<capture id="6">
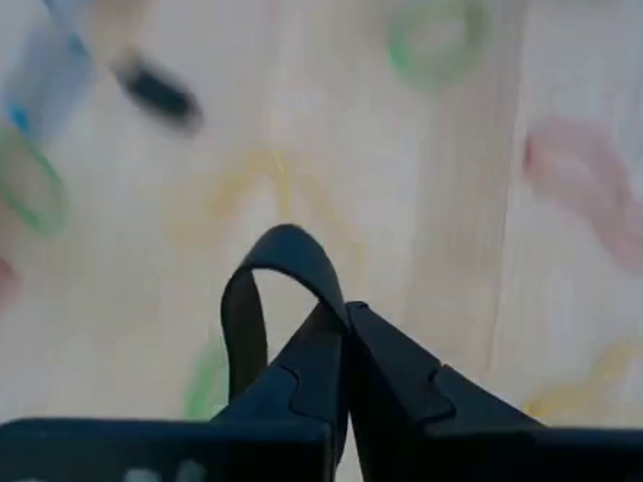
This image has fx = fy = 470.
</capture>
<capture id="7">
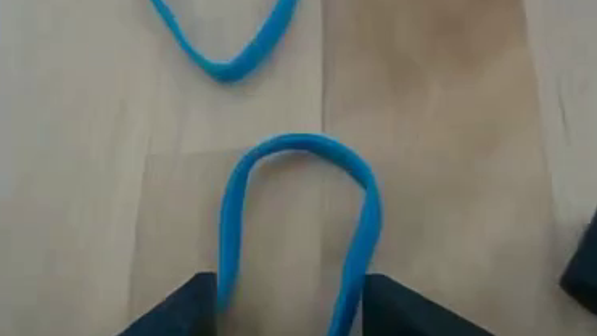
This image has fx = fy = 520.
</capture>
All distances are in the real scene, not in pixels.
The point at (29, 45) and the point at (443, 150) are 0.13 metres apart.
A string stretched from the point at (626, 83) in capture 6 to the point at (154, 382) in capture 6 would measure 0.31 metres.
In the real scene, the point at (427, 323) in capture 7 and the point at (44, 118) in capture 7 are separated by 0.12 metres, point to point.
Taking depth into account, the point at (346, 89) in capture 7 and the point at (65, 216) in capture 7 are 0.08 metres apart.
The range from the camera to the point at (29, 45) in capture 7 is 0.16 metres.
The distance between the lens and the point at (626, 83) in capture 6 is 0.27 metres.
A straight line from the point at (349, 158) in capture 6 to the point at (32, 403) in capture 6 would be 0.23 metres long.
